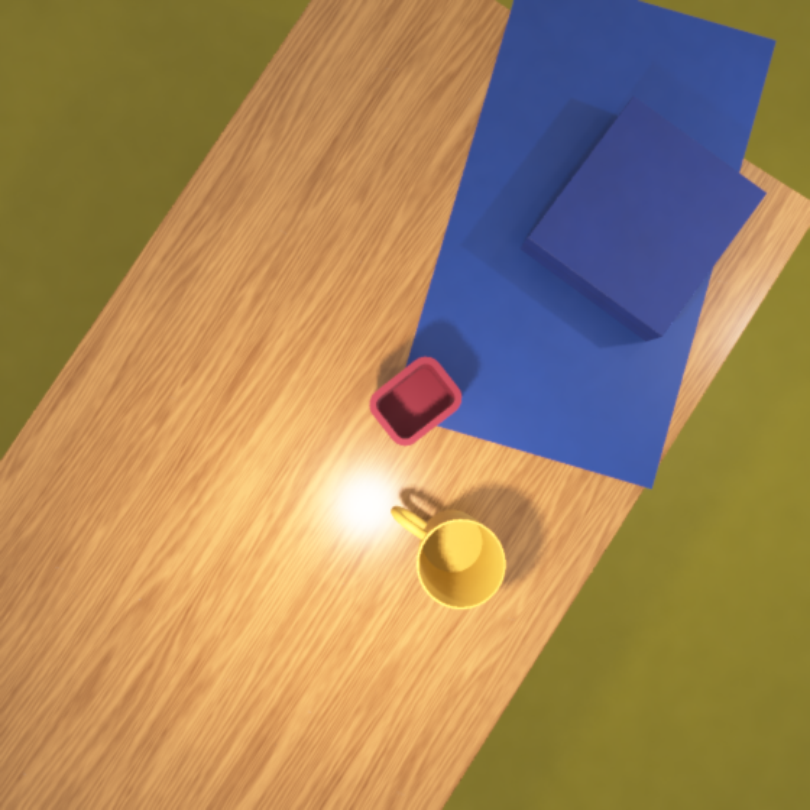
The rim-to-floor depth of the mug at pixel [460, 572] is 9 cm.
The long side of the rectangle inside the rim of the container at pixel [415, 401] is 8 cm.
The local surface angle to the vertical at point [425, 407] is 90 degrees.
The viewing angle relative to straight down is 2 degrees.
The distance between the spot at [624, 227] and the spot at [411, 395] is 31 cm.
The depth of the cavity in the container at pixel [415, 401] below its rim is 5 cm.
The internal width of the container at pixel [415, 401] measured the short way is 6 cm.
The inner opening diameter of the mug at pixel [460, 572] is 9 cm.
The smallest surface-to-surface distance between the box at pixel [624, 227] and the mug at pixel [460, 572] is 29 cm.
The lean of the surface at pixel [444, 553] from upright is 90 degrees.
